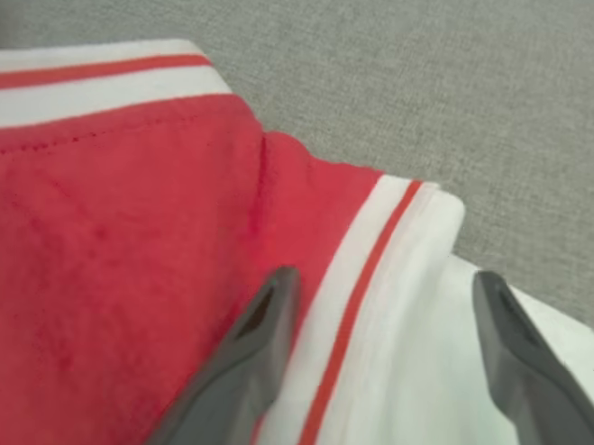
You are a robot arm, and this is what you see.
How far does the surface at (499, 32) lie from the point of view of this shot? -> 18.1 centimetres
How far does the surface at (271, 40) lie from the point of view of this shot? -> 17.8 centimetres
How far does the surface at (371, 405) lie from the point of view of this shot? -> 9.4 centimetres
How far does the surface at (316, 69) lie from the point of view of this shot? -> 16.8 centimetres
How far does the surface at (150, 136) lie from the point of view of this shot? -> 13.0 centimetres
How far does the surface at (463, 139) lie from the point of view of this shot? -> 14.7 centimetres
